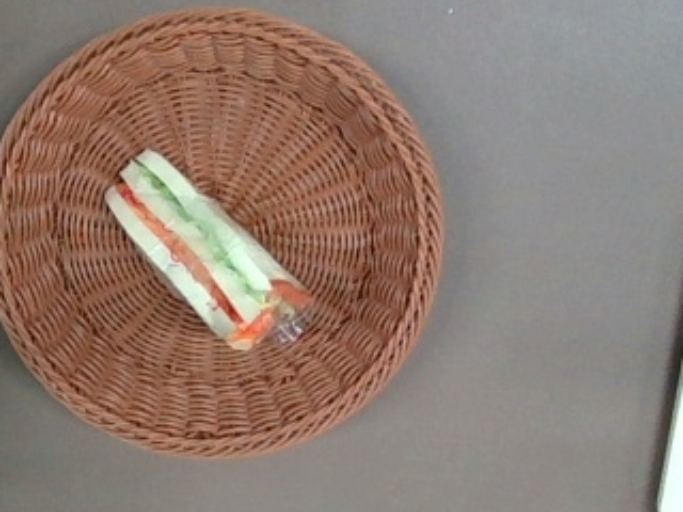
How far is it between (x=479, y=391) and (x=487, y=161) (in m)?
0.169

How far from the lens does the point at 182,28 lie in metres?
0.486

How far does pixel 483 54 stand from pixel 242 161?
0.175 metres

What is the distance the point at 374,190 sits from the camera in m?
0.561

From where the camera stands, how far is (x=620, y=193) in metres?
0.605

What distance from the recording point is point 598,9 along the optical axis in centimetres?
57.4

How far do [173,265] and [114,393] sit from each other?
0.127m

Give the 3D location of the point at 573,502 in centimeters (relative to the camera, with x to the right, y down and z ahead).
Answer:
(17.5, 19.0, 65.7)

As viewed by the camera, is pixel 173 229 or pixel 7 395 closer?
pixel 173 229

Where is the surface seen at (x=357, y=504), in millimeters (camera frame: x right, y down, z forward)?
(11, 191, 637)

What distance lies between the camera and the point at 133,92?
0.534 m

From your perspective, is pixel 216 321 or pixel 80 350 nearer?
pixel 216 321

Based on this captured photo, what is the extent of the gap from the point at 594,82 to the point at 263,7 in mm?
226

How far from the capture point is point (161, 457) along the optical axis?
0.609m

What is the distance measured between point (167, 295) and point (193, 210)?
0.094 metres

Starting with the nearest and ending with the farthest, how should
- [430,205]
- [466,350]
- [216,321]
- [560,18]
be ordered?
[216,321] < [430,205] < [560,18] < [466,350]

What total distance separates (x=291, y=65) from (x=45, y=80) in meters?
0.151

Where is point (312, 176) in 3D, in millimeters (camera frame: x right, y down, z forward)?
(-21, -53, 559)

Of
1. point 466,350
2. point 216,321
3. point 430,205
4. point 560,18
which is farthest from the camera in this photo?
point 466,350

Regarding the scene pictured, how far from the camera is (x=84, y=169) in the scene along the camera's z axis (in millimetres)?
542

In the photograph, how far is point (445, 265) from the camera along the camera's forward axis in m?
0.602

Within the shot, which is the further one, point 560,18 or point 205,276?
point 560,18

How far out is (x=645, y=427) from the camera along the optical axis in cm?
64.9
